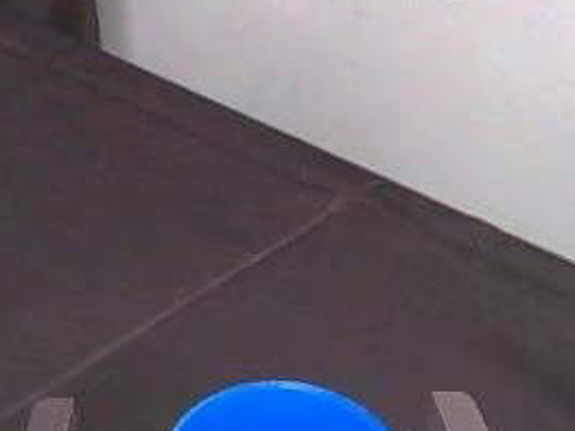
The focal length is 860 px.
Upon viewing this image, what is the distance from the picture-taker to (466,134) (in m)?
0.815

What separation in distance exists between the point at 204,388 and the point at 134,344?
0.139ft

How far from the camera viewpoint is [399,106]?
0.856 meters

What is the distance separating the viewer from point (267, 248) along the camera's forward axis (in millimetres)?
477

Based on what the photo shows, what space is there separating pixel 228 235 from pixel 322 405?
232 millimetres

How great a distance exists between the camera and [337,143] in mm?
928

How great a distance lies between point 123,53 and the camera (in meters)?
1.127

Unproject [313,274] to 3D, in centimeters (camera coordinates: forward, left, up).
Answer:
(46.0, -1.3, -3.0)

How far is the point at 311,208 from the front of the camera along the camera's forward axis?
0.516 metres

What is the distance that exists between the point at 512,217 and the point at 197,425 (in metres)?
0.617

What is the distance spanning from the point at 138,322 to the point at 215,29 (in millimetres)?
637

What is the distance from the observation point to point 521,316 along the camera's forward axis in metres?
0.444

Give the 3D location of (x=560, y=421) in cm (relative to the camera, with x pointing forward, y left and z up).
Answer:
(38.6, -11.5, -8.7)

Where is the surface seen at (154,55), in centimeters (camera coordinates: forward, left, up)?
(108.4, 17.2, 20.5)

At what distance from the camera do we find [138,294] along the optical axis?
43.3 cm

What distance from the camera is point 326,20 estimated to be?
87.7 cm

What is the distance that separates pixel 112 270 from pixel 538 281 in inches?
8.83

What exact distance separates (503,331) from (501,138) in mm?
392
